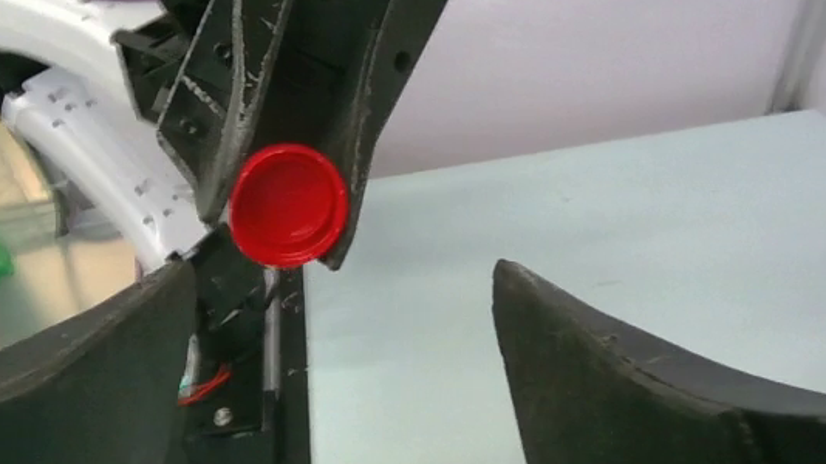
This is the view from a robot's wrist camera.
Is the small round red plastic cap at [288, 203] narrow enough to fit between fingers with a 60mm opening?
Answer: yep
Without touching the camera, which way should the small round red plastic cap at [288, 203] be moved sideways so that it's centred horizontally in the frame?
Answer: right
